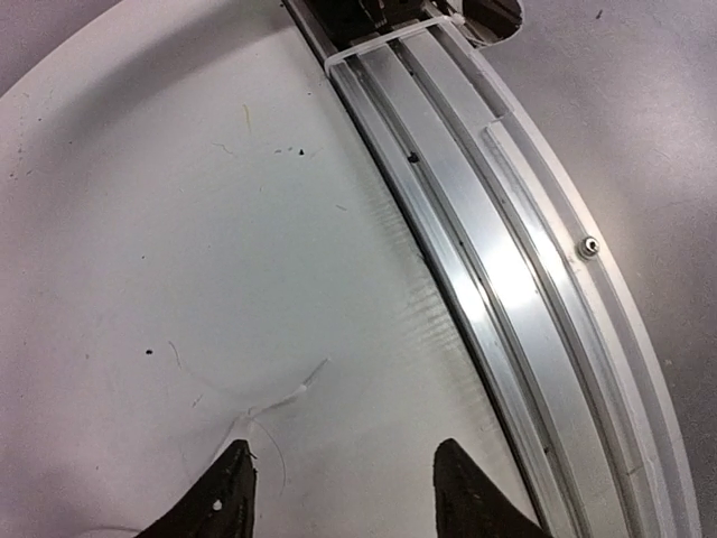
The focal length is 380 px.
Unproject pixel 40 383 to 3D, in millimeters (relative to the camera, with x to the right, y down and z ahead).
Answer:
(-227, 90, 208)

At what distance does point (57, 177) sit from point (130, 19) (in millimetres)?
176

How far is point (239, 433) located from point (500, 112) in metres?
0.228

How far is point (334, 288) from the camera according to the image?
7.75 inches

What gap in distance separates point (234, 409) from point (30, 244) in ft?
0.734

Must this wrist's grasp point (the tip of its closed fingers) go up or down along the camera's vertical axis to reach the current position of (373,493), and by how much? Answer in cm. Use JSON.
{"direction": "down", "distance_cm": 6.6}

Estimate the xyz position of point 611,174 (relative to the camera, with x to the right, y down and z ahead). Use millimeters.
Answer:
(149, -50, 178)

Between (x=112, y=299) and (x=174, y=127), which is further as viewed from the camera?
(x=174, y=127)

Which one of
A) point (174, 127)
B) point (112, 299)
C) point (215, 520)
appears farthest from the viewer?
point (174, 127)

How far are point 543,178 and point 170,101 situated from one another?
0.254 metres

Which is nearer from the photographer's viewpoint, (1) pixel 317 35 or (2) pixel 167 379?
(2) pixel 167 379

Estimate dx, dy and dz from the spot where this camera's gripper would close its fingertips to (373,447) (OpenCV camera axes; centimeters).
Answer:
(1.2, 4.1, 8.2)

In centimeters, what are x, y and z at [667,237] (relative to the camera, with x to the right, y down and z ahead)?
(18.2, -1.4, 16.5)

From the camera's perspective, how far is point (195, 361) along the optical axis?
19.7 cm

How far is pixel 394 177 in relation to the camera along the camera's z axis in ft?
0.656

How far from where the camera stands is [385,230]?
0.200 m

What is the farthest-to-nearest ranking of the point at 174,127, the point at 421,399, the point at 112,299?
the point at 174,127, the point at 112,299, the point at 421,399

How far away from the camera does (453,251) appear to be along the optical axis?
0.184 m

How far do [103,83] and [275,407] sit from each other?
0.304m

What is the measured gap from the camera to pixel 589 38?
0.658 ft

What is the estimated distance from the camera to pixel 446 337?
7.23 inches

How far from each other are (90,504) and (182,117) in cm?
28.1

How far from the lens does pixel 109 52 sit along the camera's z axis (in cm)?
27.5

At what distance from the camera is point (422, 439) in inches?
6.83

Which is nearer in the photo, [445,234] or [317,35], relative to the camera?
[445,234]

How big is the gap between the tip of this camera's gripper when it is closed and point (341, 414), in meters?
0.092

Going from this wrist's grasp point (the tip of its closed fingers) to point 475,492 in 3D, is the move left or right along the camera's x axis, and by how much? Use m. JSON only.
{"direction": "right", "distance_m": 0.026}
